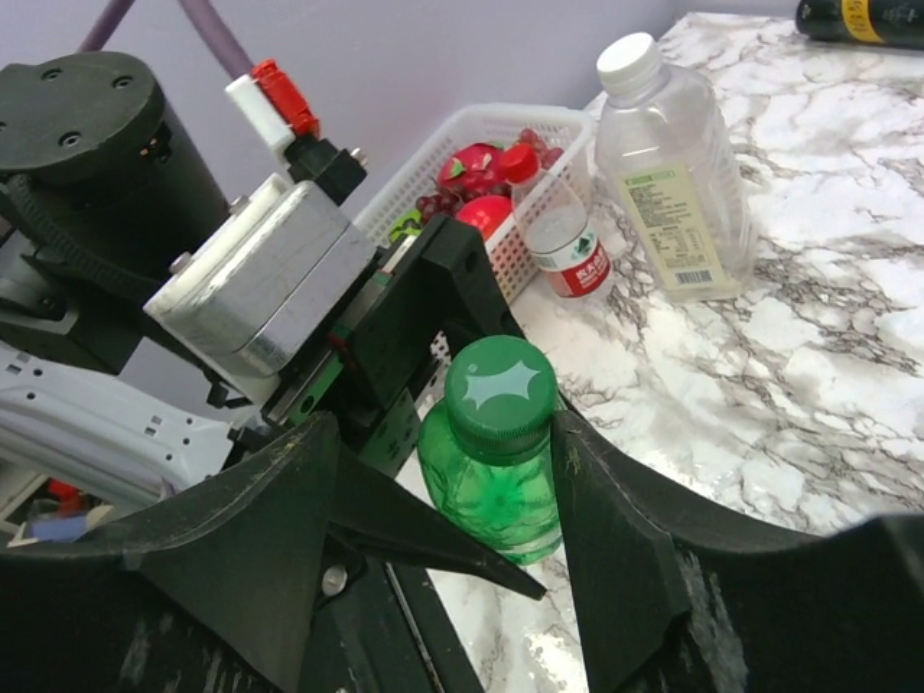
(1) Horizontally, relative to the small green bottle, is the white cap seen at (630, 64) left or right in the picture?
Solution: Right
(2) Within the camera frame, is the white cap seen at (630, 64) situated up or down from the green cap seen at (501, 390)?
Solution: Up
(3) Assess: is the green cap seen at (501, 390) narrow enough for a finger spread of 0.5 inches? Reply YES or NO.
Solution: NO
(4) Which way does the small green bottle need to move relative to the camera to reach the white cap seen at (630, 64), farther or closer?
Solution: Farther
(5) The green cap seen at (501, 390) is where the white cap seen at (630, 64) needs to go. Does it have to move closer to the camera or farther from the camera?
Solution: Closer
(6) Given the white cap seen at (630, 64), is the small green bottle down or up from it in the picture?
Solution: Down
